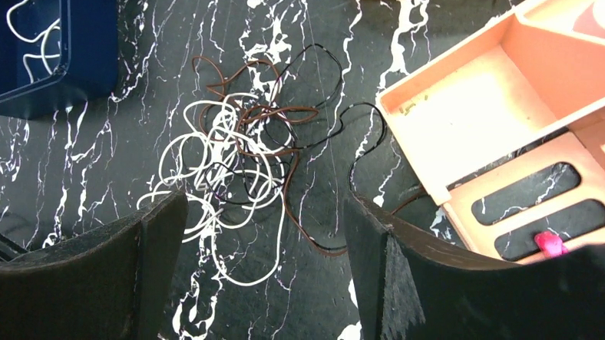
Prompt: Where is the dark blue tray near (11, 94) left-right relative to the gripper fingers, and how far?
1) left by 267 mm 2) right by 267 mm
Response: 1) left by 267 mm

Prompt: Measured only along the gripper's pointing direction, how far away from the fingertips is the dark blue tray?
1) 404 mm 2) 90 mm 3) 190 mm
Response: 3) 190 mm

